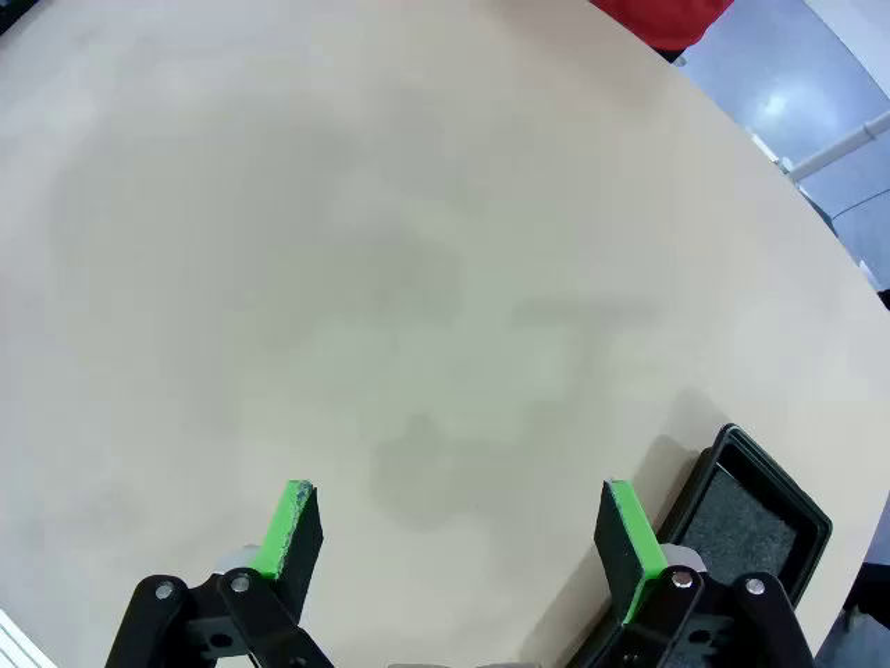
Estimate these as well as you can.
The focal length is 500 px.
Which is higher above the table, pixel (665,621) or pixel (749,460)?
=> Pixel (665,621) is higher.
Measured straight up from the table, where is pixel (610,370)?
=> Its height is 0.000m.
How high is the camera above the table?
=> The camera is at 0.255m.
